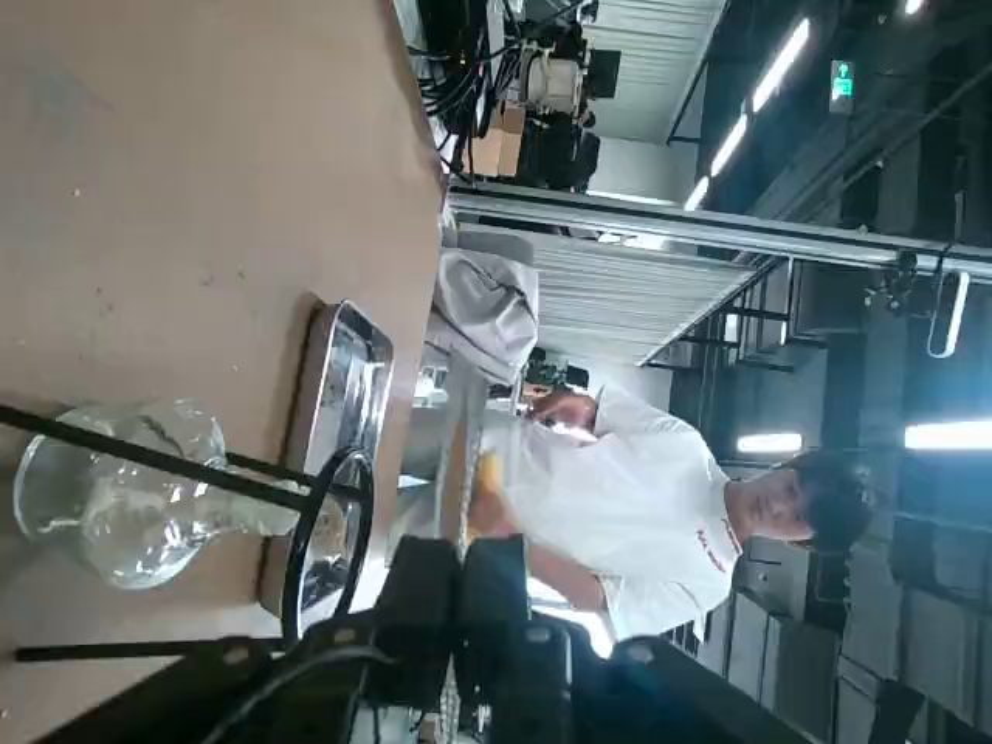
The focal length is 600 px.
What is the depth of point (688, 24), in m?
5.636
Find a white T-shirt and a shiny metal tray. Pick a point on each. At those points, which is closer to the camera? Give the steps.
White T-shirt: pixel (628, 504), depth ~ 130.5 cm
Shiny metal tray: pixel (346, 371), depth ~ 58.3 cm
Compare the depths: 58.3 < 130.5
Closer: shiny metal tray
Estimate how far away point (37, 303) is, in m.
0.226
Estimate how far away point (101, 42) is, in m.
0.238
